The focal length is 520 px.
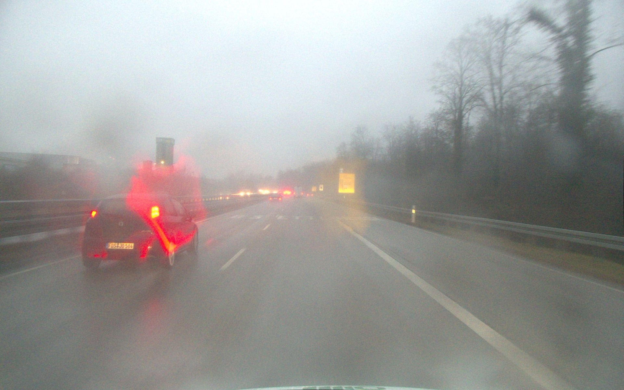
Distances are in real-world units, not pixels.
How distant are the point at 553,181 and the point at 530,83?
5.36m

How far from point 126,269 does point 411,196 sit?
2322cm

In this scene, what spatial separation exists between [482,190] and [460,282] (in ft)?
105

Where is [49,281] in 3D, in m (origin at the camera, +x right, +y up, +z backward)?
(-4.20, -1.35, -8.24)

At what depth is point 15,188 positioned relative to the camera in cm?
1013

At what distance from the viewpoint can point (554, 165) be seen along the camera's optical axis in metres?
29.1

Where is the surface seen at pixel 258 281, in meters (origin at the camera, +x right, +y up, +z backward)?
(-0.99, -1.45, -8.94)

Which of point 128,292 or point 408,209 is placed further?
point 408,209

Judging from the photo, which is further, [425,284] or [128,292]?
[425,284]

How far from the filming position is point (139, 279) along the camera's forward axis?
8.40 metres

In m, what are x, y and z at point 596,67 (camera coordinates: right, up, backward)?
(15.09, 6.43, -28.35)

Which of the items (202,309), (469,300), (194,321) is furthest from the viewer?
(469,300)

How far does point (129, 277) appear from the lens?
8.31 m

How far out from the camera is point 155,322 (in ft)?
19.8

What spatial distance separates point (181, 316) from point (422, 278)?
4.77 m

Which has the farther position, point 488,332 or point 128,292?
point 128,292

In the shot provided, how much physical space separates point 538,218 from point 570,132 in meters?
6.49

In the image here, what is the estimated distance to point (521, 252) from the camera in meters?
14.2

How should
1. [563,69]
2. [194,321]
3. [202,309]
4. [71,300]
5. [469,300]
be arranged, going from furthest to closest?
[563,69]
[71,300]
[469,300]
[202,309]
[194,321]

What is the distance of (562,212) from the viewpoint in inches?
884

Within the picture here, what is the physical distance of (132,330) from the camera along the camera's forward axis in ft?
19.0

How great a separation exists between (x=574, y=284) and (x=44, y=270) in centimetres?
889

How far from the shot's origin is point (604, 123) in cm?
2842
